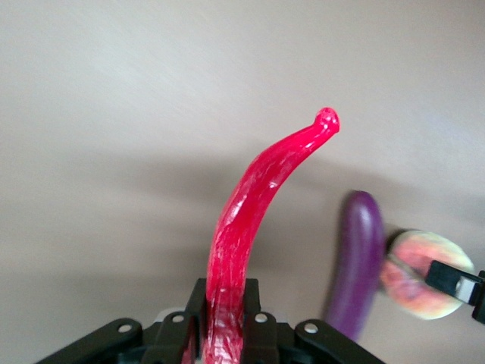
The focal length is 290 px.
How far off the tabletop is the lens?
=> 26.0cm
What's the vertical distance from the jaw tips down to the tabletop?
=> 11.2cm
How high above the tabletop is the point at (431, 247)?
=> 3.7cm
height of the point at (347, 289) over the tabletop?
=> 3.3cm
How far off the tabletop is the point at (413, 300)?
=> 4.8cm
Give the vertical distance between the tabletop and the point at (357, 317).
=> 3.6cm
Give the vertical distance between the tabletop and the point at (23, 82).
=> 0.0cm
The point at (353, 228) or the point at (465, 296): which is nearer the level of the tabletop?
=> The point at (353, 228)
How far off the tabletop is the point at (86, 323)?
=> 0.0cm
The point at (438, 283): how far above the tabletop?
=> 6.5cm
